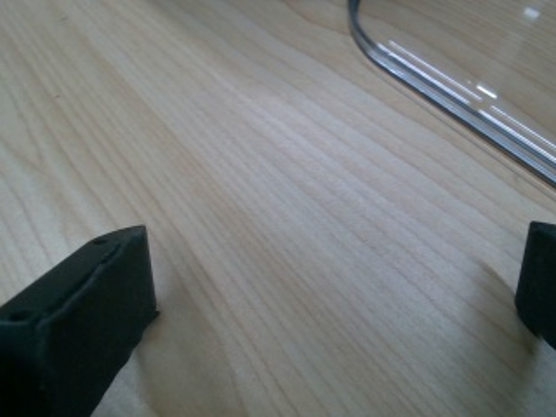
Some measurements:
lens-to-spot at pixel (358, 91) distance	12.8 centimetres
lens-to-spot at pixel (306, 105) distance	12.6 centimetres
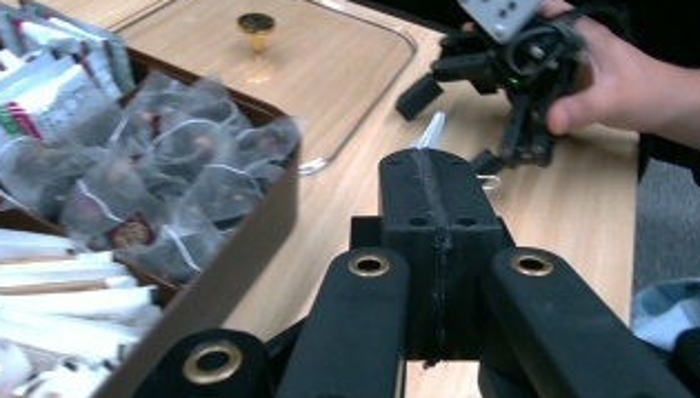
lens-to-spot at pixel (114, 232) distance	23.3 centimetres
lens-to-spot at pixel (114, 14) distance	47.1 centimetres
